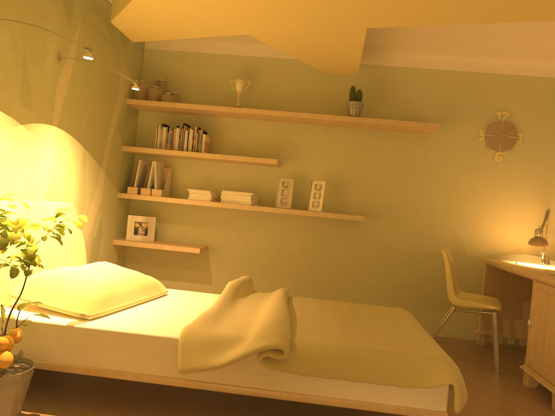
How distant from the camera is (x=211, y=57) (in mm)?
4315

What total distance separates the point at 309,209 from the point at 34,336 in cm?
241

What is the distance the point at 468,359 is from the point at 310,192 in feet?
5.82

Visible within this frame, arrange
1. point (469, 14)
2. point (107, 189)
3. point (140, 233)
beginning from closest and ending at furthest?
point (469, 14), point (107, 189), point (140, 233)

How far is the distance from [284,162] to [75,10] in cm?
200

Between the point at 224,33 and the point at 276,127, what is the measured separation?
3.67 feet

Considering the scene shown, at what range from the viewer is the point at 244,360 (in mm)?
2090

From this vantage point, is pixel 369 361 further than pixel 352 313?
No

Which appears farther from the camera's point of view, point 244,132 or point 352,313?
point 244,132

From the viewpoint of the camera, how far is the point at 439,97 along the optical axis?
4158 millimetres

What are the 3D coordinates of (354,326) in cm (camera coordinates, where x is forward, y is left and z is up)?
(245, -39, -60)

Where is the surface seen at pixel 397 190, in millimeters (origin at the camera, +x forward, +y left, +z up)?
(4189, -1046, 149)

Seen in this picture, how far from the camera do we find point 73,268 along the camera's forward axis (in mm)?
2562

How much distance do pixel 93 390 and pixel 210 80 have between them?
9.30ft

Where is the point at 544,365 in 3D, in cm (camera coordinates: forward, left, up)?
(286, -159, -94)

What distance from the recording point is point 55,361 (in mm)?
2157

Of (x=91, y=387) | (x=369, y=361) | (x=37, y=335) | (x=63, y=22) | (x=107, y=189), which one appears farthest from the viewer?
(x=107, y=189)

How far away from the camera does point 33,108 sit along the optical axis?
278 cm

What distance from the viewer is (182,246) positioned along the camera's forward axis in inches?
159

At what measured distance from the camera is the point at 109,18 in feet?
11.9

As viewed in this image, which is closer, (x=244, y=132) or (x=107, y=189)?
(x=107, y=189)

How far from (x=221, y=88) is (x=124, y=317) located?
2.53 metres

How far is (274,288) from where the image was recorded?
14.0 ft
